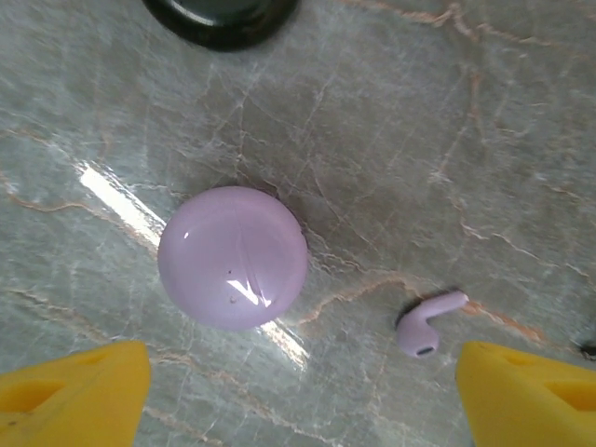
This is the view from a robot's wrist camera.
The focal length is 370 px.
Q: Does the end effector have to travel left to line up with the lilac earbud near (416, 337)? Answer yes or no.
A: no
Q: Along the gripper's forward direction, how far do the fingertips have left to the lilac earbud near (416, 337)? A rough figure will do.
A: 3 centimeters
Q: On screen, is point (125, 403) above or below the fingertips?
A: below
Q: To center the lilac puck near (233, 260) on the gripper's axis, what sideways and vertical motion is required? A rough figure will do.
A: left: 2 centimeters / up: 1 centimeter
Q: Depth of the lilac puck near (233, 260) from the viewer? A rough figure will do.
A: 12 centimeters
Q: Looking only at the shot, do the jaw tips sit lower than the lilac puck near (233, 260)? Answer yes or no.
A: yes
